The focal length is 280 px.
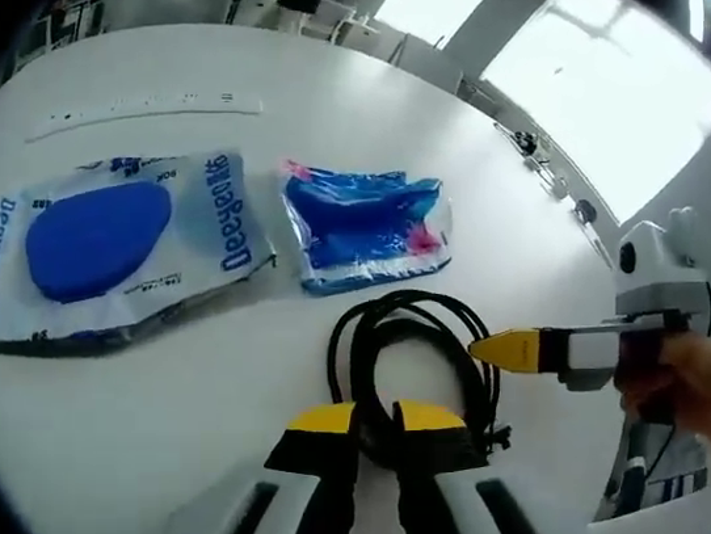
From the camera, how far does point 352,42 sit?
2291 millimetres

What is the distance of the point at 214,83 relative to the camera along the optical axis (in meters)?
0.250

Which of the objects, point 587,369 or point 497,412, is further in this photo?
point 497,412

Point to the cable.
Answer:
(411,349)

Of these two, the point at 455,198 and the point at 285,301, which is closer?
the point at 285,301

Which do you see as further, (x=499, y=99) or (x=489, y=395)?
(x=499, y=99)

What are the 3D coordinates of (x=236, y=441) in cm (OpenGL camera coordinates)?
(-5.4, -7.5, -9.5)

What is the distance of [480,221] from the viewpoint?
0.312 m

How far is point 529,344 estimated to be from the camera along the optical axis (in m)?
0.132

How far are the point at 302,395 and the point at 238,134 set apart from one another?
215mm

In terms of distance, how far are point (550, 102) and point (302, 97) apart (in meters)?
2.236

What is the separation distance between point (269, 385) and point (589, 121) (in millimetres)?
2365

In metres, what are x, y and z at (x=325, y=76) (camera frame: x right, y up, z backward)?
(-0.057, 0.329, -0.396)

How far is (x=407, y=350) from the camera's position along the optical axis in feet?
0.530

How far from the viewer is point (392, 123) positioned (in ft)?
1.220

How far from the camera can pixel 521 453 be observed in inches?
5.73

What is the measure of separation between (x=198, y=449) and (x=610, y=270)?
131.9 centimetres

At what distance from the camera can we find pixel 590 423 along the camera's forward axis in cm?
20.2

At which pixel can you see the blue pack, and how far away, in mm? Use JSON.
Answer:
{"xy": [366, 223], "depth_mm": 193}
